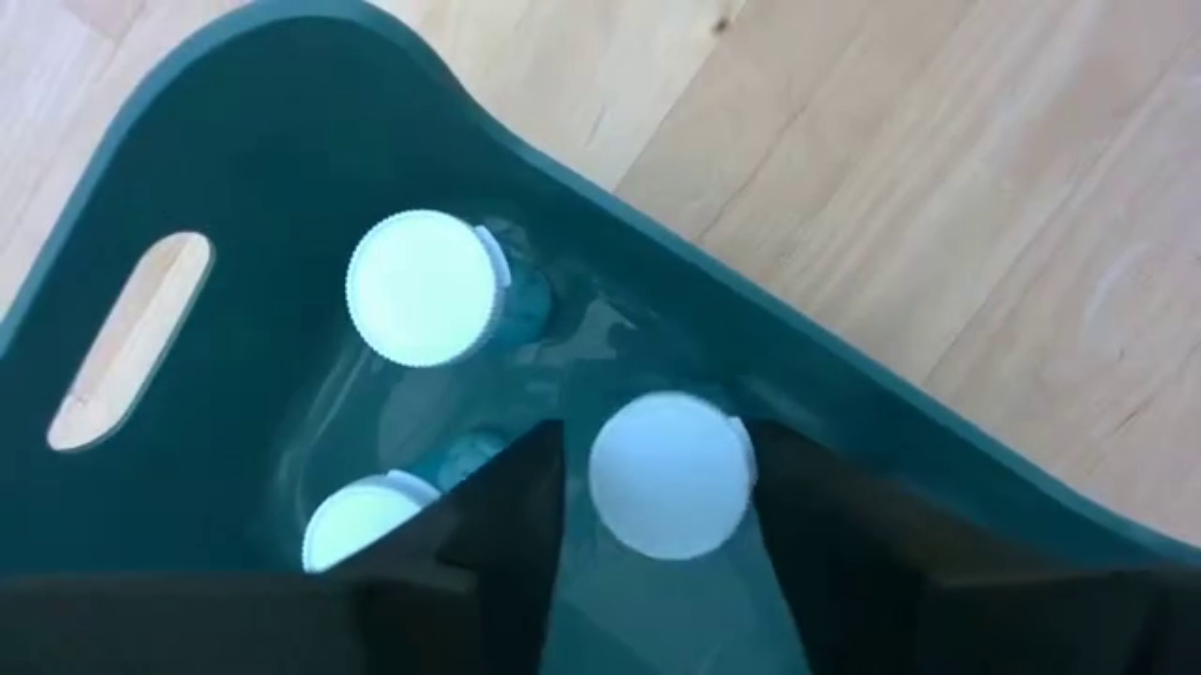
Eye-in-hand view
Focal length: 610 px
> What's the distance to the round white cap at (x=672, y=452) from the camera position?
The round white cap at (x=672, y=452) sits about 94 millimetres away.
> Is the width of the round white cap at (x=672, y=452) above 10 millimetres?
Yes.
